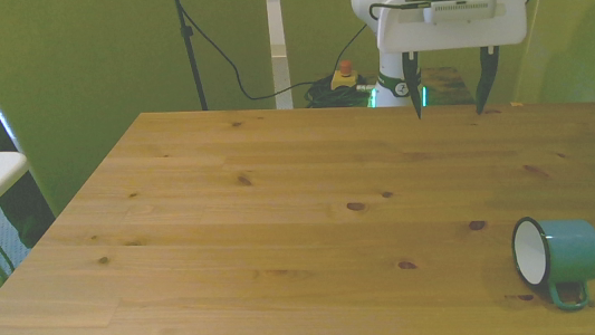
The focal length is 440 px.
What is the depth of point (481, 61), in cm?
60.1
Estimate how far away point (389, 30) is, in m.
0.588
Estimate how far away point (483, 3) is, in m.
0.571
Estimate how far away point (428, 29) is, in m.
0.584
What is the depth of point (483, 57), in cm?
59.9
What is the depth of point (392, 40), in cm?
59.2
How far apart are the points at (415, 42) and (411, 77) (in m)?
0.050
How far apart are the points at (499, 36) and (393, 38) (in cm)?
14.0
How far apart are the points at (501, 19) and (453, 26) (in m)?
0.062
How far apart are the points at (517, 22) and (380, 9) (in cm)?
18.1
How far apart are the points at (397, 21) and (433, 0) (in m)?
0.052
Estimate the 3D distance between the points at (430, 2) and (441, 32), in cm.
4.2
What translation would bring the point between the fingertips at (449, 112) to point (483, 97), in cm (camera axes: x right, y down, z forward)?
4.3, -1.9, -2.2
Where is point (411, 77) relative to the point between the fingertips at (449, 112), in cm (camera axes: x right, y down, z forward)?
-6.0, -4.7, -2.5
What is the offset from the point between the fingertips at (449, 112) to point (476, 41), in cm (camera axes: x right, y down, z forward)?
2.2, -9.0, -5.5
